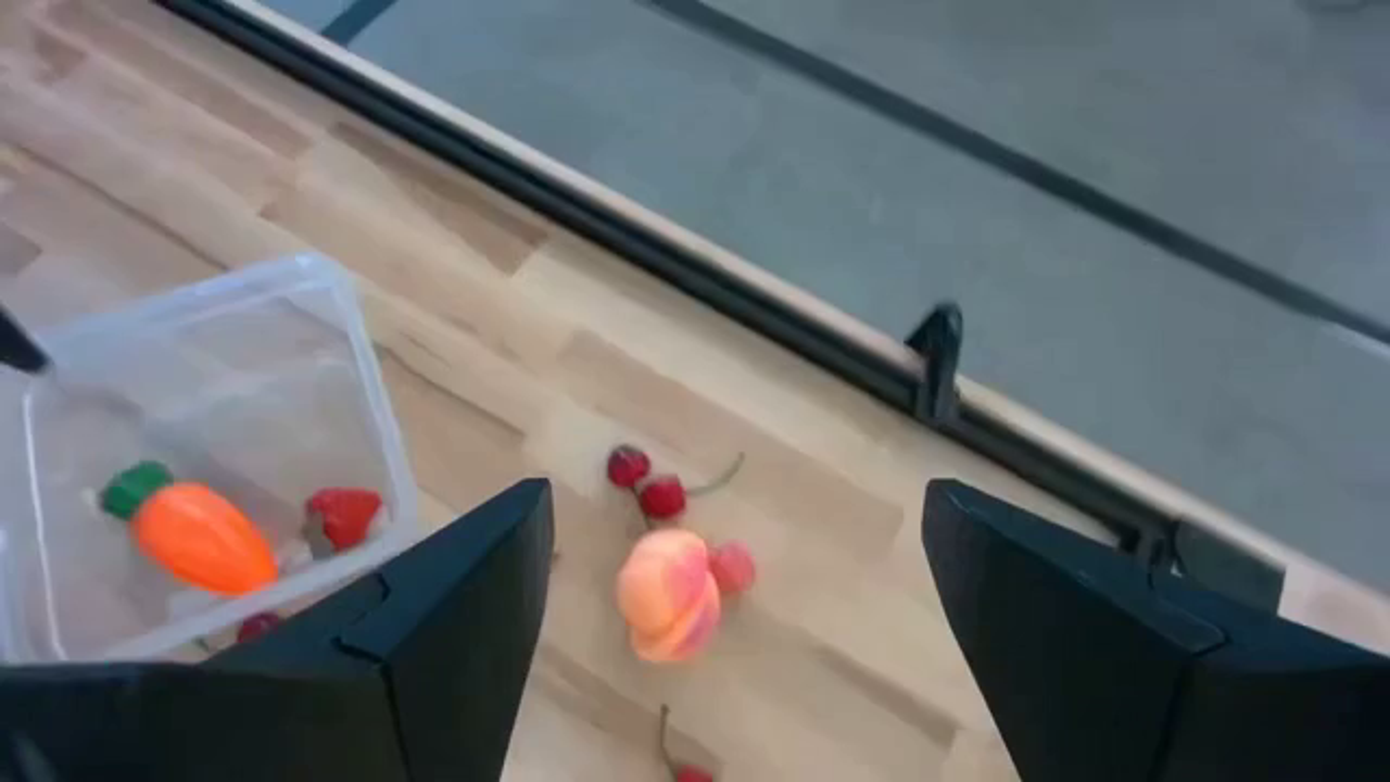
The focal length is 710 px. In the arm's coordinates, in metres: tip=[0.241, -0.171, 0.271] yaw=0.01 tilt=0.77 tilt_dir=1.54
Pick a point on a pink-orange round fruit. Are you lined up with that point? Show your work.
Pink-orange round fruit: pixel (665, 591)
Where the gripper would land, going straight down: (692, 641)
Offset right in the image ≈ -0.013 m
Offset up in the image ≈ 0.022 m
Image right, in the arm's axes = (cos(yaw), sin(yaw)) = (cos(0.01), sin(0.01)) = (1.000, 0.010)
Image up, in the arm's axes = (-sin(yaw), cos(yaw)) = (-0.010, 1.000)
Move = offset right * image right + offset up * image up = -0.013 * (1.000, 0.010) + 0.022 * (-0.010, 1.000) = (-0.013, 0.022) m
Target = tip + move = (0.241, -0.171) + (-0.013, 0.022) = (0.228, -0.149) m
Length of the move = sqrt((-0.013)^2 + 0.022^2) = 0.026 m
Lined up (within 0.02 m)? 0.026 >= 0.02, so no
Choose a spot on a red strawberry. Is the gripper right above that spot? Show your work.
Red strawberry: pixel (344, 515)
Where the gripper would land, going straight down: (692, 641)
Offset right in the image ≈ -0.184 m
Offset up in the image ≈ 0.063 m
Image right, in the arm's axes = (cos(yaw), sin(yaw)) = (cos(0.01), sin(0.01)) = (1.000, 0.010)
Image up, in the arm's axes = (-sin(yaw), cos(yaw)) = (-0.010, 1.000)
Move = offset right * image right + offset up * image up = -0.184 * (1.000, 0.010) + 0.063 * (-0.010, 1.000) = (-0.185, 0.061) m
Target = tip + move = (0.241, -0.171) + (-0.185, 0.061) = (0.056, -0.110) m
Length of the move = sqrt((-0.185)^2 + 0.061^2) = 0.195 m
Lined up (within 0.02 m)? 0.195 >= 0.02, so no
